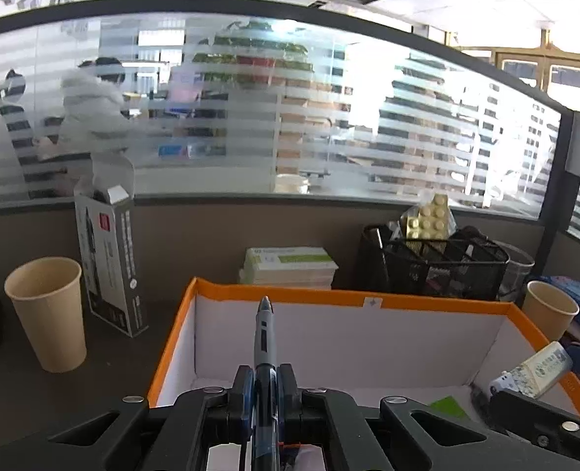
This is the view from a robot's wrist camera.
Query: From the camera, how far is the surface at [62, 253]?
Result: 35.2 cm.
Query: Which sits in front relative to the camera, the surface at [475, 17] or the surface at [412, 359]?
Result: The surface at [412, 359].
Query: distance camera the surface at [198, 50]
Result: 33.1 cm.
Query: Let me check the distance from the surface at [475, 17] to the surface at [137, 186].
Result: 513.6 cm.
